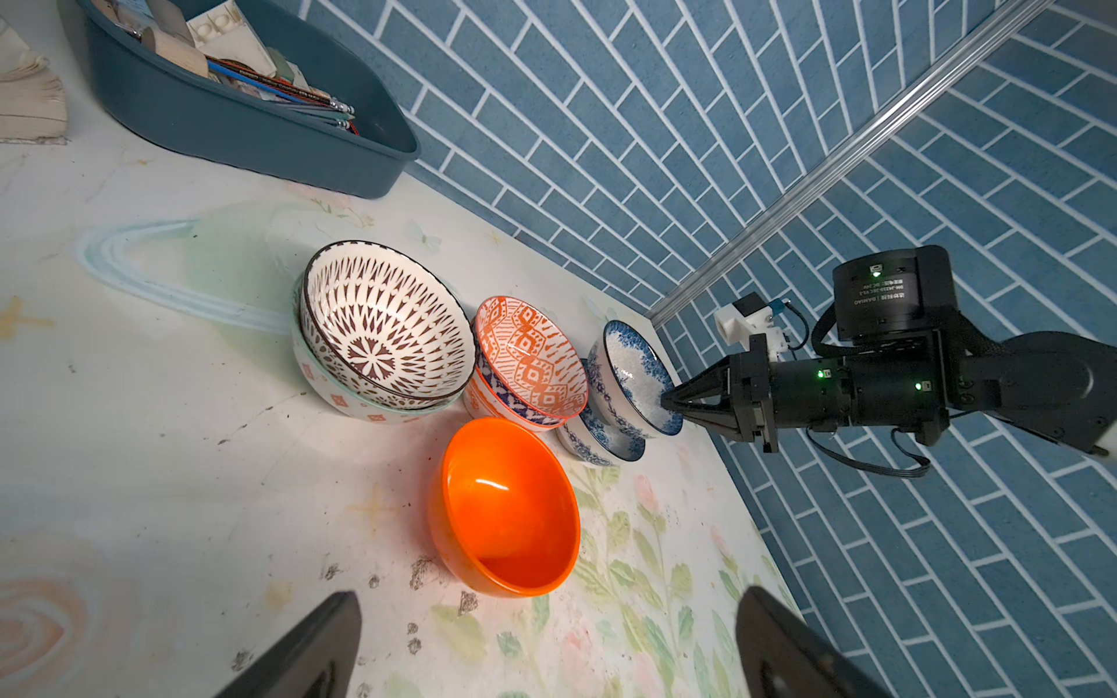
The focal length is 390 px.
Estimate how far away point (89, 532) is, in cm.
16.3
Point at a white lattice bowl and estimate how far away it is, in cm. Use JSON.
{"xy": [381, 318], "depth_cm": 29.2}
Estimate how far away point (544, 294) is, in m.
0.58
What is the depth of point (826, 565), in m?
0.63
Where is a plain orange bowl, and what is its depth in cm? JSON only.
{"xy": [502, 505], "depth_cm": 29.4}
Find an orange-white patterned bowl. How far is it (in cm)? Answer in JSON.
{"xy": [529, 352], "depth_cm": 37.6}
